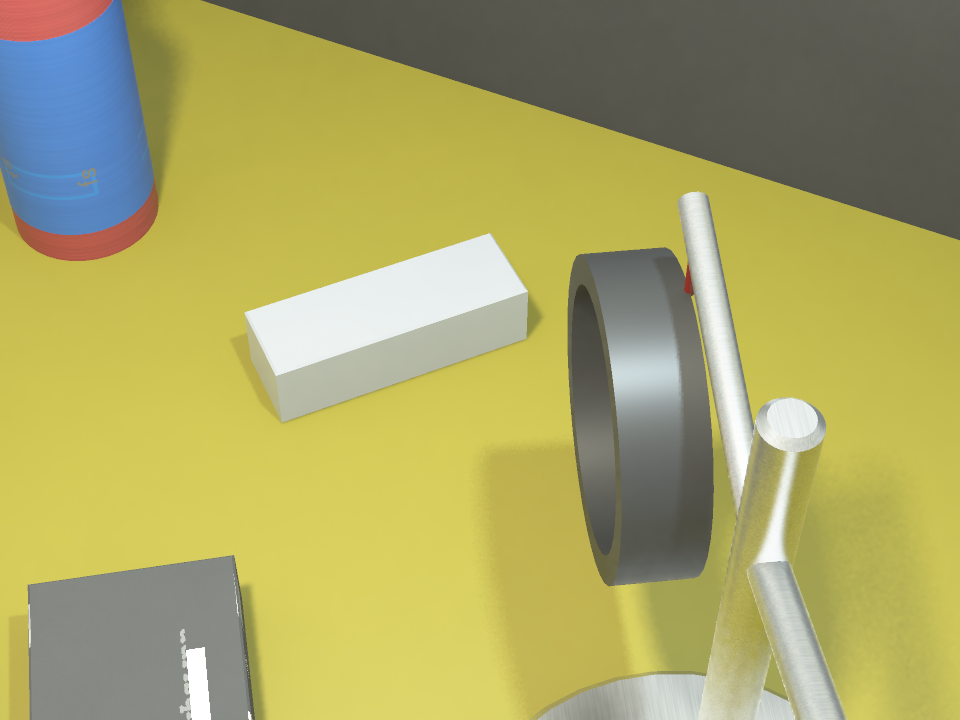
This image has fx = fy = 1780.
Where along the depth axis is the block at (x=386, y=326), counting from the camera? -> ~652 millimetres
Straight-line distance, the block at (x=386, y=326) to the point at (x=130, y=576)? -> ~135 millimetres
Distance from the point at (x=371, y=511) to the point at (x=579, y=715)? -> ~114 millimetres
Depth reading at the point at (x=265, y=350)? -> ~645 millimetres
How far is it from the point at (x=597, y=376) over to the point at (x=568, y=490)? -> ~114 millimetres
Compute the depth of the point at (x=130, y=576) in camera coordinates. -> ~581 millimetres
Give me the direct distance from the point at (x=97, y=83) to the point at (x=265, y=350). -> ~117 millimetres
